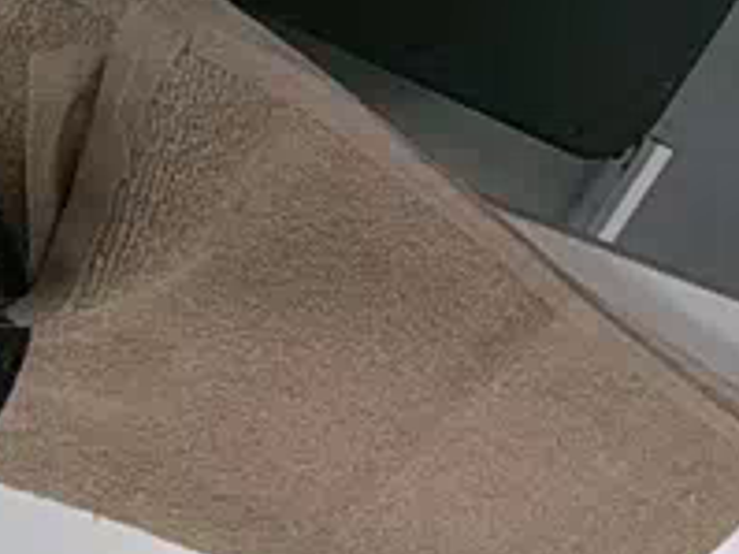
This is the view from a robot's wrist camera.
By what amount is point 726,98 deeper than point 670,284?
roughly 0.96m
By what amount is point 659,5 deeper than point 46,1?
roughly 0.59m
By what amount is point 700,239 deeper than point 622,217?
roughly 0.19m
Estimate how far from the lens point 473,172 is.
roughly 1.22m
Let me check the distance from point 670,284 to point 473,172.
roughly 0.89m
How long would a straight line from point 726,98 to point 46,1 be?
roughly 1.27m
